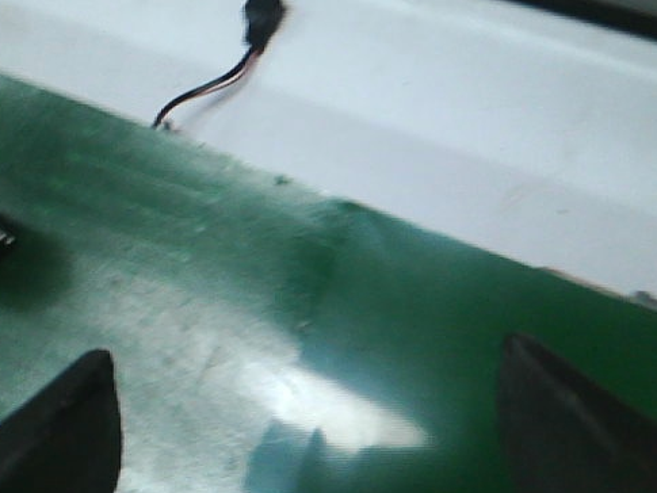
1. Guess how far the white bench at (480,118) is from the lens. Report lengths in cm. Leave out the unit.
36.5
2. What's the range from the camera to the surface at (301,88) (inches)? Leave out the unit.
15.0
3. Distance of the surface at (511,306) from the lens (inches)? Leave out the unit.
10.3
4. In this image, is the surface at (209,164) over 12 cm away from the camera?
Yes
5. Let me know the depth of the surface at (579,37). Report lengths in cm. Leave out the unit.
37.8
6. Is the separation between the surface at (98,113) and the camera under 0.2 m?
No
